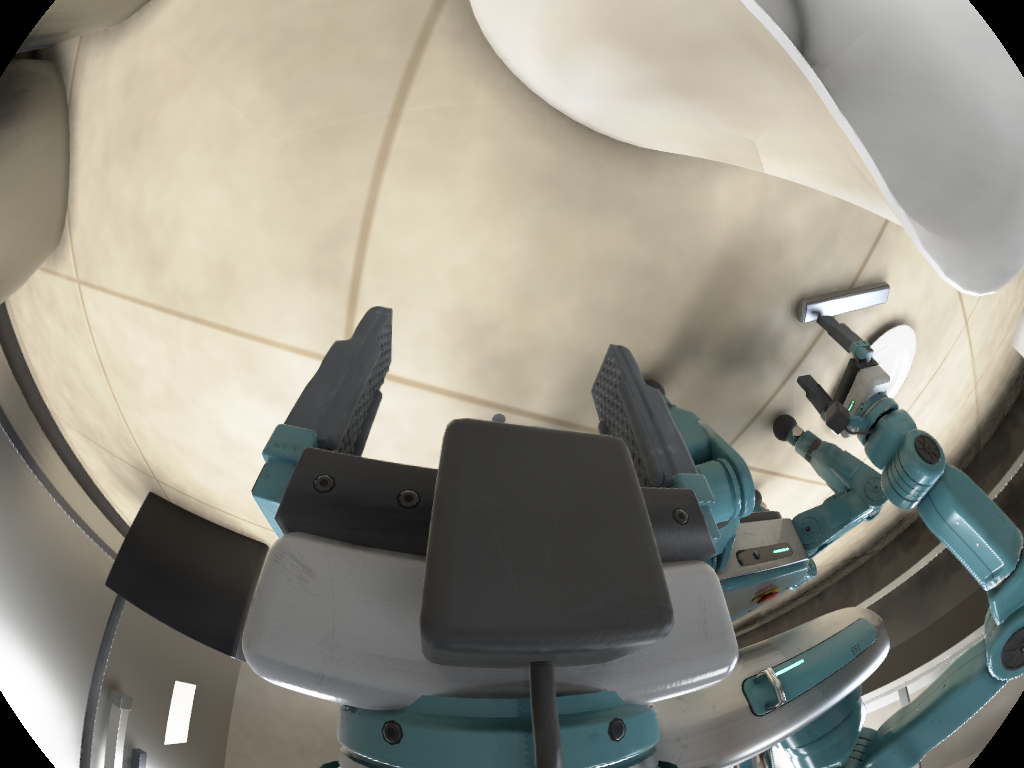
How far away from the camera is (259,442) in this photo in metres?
0.519

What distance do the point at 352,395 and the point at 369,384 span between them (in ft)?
0.078

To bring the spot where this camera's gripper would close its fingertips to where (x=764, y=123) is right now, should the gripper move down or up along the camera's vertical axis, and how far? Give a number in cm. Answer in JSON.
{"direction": "up", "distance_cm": 6.4}

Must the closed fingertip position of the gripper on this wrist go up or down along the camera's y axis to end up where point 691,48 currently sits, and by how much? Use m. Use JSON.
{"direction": "up", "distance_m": 0.074}

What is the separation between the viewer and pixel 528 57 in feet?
0.528

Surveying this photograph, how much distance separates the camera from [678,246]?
13.33 inches

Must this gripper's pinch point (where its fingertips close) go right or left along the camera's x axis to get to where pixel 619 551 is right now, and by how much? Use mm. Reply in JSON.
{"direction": "right", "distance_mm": 20}

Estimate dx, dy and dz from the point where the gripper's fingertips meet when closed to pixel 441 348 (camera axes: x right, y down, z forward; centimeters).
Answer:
(-7.7, -2.7, 25.8)

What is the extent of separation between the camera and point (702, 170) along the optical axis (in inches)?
11.20

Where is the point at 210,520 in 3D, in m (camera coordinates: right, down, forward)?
(-0.891, 0.404, 0.745)

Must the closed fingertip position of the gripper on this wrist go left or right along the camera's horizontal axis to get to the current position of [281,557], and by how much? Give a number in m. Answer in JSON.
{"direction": "left", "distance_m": 0.034}

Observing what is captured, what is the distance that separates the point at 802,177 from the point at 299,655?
0.205 m

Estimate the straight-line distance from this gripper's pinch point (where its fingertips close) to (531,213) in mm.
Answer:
223

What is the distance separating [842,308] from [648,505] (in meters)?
0.542

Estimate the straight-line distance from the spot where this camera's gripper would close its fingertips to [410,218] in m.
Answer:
0.238

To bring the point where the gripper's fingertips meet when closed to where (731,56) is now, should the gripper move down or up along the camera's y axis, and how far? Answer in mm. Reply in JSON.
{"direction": "up", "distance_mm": 63}

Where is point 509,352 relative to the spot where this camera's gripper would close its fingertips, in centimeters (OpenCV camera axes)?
(0.3, -2.3, 26.4)

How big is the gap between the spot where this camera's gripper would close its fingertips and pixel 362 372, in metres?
0.066

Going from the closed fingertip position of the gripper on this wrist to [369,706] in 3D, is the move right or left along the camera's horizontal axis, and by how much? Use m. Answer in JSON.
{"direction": "left", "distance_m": 0.016}

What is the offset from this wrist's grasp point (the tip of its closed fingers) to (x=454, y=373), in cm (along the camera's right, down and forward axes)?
(-6.5, 0.1, 28.1)
